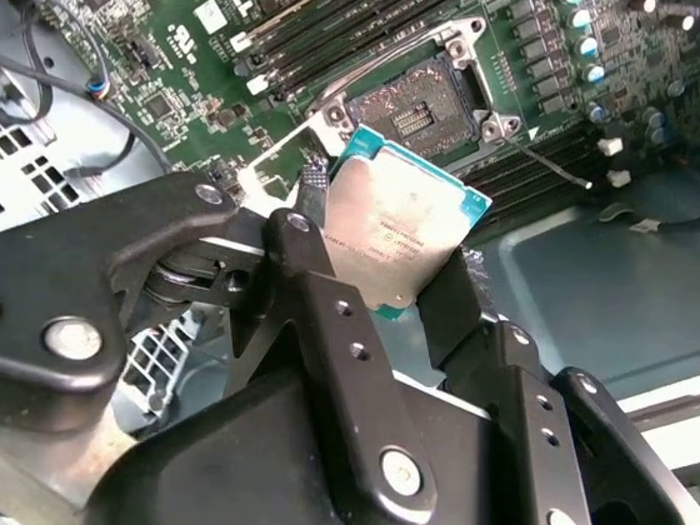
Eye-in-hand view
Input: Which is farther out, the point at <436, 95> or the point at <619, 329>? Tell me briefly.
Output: The point at <436, 95> is further.
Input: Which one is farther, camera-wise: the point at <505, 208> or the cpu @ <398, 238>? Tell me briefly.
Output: The point at <505, 208>, I'd say.
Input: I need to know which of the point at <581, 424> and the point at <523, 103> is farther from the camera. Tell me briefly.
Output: That's the point at <523, 103>.
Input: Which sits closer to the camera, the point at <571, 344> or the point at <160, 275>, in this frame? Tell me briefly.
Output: The point at <160, 275> is nearer.
